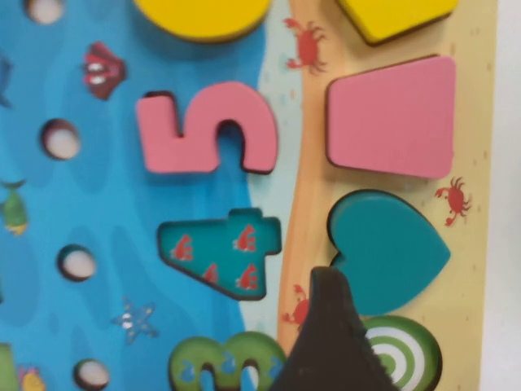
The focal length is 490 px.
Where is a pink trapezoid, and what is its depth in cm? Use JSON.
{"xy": [393, 117], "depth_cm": 13.2}
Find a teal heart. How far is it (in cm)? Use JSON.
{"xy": [389, 251], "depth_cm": 14.1}
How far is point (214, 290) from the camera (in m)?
0.153
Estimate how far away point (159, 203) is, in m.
0.147
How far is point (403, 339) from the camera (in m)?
0.155
